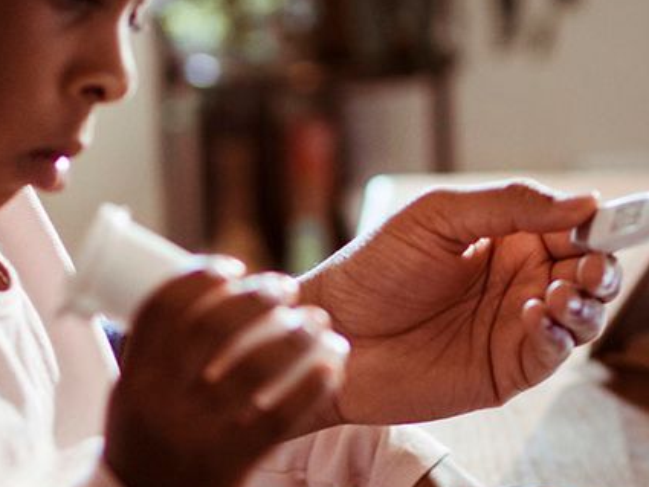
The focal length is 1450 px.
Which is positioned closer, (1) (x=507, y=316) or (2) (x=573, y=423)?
(1) (x=507, y=316)

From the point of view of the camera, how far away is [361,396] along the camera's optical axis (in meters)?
0.96

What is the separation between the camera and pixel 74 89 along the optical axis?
0.70 metres

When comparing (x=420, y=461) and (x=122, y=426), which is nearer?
(x=122, y=426)

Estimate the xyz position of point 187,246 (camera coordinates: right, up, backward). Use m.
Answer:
(-0.30, -0.01, -3.33)

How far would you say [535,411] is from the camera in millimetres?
1196

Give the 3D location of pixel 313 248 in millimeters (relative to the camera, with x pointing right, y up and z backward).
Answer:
(-21, -11, -3287)

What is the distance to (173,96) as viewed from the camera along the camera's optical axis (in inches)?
126

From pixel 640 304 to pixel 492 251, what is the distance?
1.18 feet

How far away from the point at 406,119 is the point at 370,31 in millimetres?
359

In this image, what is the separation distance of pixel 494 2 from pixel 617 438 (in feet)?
8.16

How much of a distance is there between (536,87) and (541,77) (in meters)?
0.03

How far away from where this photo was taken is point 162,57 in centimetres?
327

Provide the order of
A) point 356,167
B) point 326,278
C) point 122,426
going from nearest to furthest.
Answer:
point 122,426, point 326,278, point 356,167

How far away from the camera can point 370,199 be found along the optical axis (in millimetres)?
1650

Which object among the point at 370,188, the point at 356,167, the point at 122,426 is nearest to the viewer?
the point at 122,426

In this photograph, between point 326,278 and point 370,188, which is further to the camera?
point 370,188

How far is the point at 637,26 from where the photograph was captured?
3378mm

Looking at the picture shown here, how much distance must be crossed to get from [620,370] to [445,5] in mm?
2051

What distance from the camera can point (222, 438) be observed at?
0.58 meters

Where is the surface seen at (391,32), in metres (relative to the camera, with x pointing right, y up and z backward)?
(0.15, 0.46, -3.23)

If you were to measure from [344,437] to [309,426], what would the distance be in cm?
5

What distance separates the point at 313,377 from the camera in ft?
1.93
